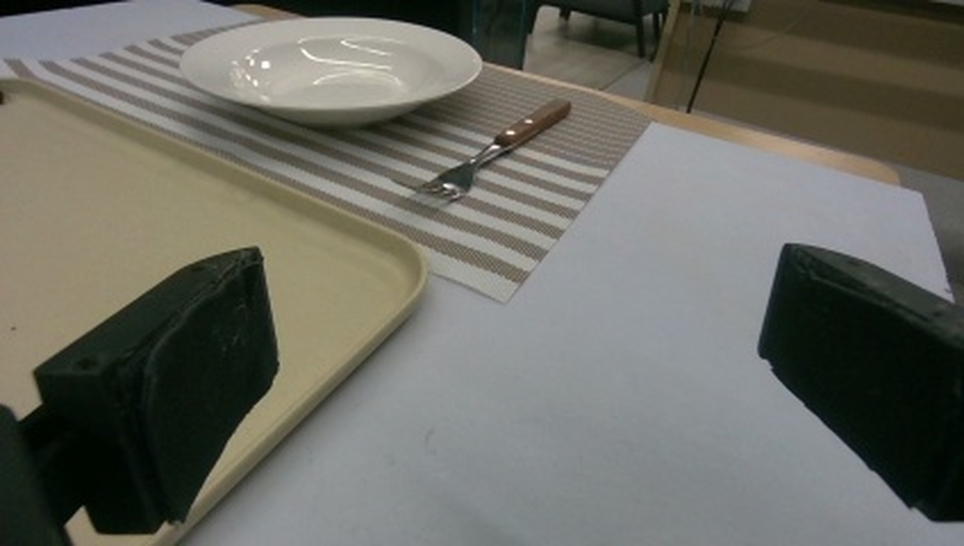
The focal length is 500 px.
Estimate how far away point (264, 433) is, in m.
0.152
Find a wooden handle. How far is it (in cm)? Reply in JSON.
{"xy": [544, 119], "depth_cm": 36.8}
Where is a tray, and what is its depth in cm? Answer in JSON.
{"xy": [126, 203], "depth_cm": 25.7}
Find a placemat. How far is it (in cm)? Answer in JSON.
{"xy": [487, 235], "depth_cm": 26.3}
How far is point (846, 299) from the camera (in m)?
0.072
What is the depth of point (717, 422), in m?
0.182
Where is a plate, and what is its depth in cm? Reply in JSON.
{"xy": [330, 71], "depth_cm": 40.7}
